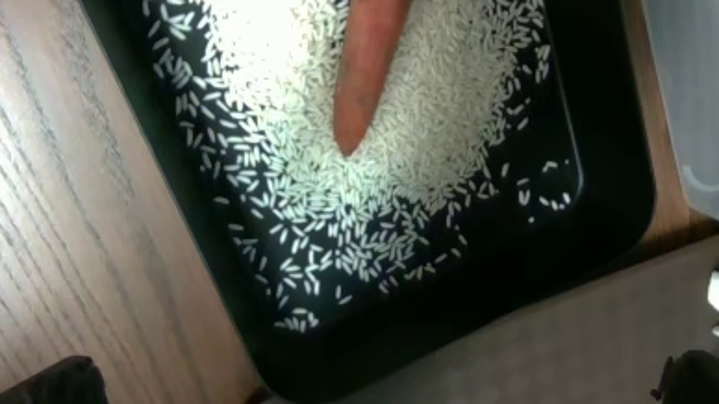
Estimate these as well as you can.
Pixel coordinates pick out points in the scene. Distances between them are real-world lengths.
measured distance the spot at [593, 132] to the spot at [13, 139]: 246 millimeters
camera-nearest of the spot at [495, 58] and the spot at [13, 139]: The spot at [13, 139]
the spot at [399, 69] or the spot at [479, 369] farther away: The spot at [479, 369]
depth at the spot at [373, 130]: 260 millimeters
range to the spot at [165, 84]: 234 millimeters
